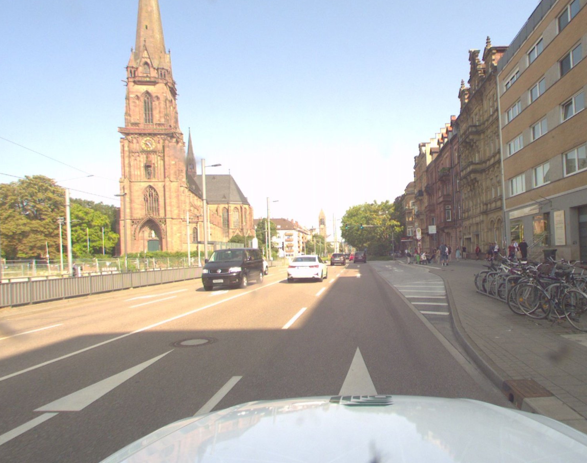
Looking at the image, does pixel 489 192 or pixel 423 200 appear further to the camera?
pixel 423 200

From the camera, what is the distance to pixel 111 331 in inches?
335

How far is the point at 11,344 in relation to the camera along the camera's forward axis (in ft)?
26.8

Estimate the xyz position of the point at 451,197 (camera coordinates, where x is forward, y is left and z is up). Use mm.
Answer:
(49177, -21607, 4588)

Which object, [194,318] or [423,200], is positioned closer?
[194,318]

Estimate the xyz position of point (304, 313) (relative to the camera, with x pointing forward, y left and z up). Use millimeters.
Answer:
(9426, -336, -2024)

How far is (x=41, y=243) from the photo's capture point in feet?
253

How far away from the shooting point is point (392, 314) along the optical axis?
8.67 metres

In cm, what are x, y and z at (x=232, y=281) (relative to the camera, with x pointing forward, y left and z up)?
(1798, 259, -229)

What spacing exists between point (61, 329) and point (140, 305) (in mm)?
4302

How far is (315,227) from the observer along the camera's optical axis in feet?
193

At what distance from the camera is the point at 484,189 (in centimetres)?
3633

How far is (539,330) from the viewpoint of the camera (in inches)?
224

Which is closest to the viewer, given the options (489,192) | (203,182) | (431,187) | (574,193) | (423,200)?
(574,193)

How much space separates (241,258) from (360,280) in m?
6.21

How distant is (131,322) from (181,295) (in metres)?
6.84

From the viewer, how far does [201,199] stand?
98.3 ft

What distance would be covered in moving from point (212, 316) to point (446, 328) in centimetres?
563

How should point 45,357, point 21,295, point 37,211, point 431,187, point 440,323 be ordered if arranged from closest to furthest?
point 45,357 < point 440,323 < point 21,295 < point 431,187 < point 37,211

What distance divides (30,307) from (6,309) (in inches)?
36.8

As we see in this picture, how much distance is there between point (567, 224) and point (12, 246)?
286ft

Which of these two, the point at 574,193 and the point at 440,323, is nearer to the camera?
the point at 440,323

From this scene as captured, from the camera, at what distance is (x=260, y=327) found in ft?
26.3
